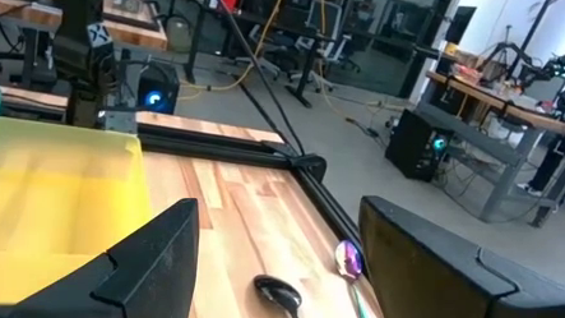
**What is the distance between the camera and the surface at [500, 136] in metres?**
3.78 m

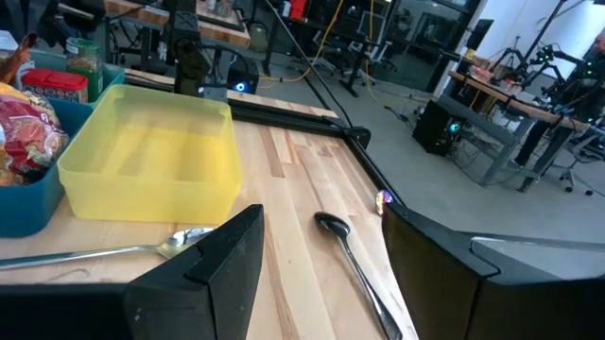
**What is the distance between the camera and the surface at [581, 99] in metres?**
2.95 m

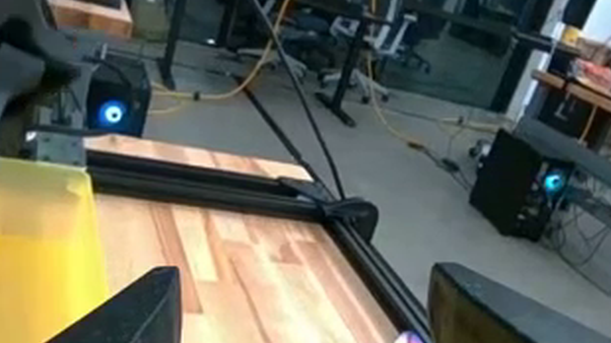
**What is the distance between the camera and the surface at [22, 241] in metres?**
0.54 m

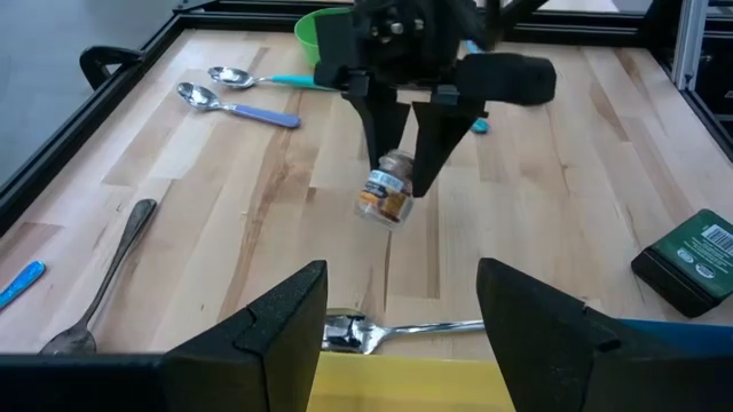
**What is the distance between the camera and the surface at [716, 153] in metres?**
0.40 m

